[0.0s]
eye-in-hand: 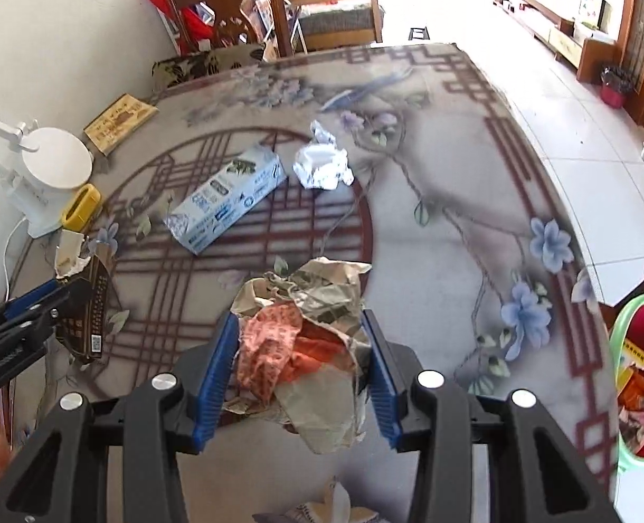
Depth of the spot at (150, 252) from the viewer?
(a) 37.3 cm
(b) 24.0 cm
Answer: (a)
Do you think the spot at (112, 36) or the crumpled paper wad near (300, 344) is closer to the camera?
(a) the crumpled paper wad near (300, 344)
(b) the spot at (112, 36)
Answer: (a)
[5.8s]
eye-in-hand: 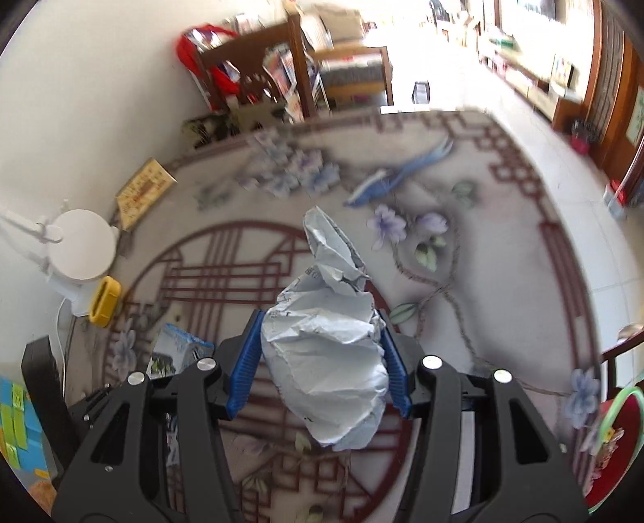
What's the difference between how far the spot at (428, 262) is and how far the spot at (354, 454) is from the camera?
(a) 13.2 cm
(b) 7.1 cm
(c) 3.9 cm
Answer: (b)
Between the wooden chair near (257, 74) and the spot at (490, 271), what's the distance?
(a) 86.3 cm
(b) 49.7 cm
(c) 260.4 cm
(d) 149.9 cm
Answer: (a)
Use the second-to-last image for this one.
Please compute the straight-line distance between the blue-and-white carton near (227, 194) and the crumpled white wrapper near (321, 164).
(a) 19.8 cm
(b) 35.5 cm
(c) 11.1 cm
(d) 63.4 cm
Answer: (c)
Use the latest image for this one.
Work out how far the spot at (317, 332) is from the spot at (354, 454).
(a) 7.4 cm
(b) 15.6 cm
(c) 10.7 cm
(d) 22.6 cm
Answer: (b)
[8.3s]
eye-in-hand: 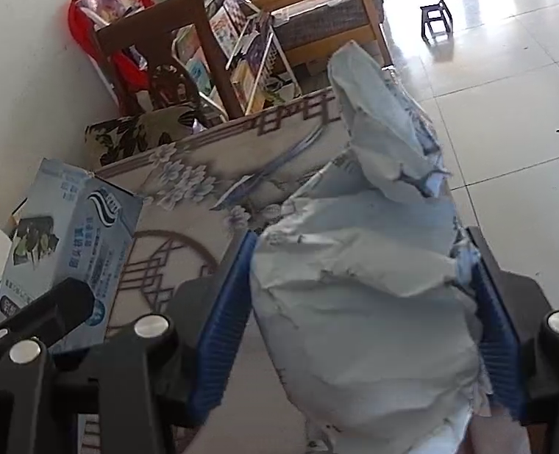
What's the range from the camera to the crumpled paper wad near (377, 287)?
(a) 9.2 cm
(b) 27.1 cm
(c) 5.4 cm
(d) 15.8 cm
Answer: (a)
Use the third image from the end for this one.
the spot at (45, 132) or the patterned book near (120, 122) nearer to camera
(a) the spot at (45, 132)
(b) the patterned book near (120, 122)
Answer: (a)
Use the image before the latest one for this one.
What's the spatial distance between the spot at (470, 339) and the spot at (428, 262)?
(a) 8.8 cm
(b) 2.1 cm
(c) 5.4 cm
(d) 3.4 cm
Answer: (a)
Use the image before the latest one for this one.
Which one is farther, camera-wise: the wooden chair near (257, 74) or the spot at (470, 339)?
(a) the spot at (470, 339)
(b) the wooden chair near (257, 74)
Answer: (b)
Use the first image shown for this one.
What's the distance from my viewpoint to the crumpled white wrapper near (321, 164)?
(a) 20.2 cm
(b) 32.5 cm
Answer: (b)
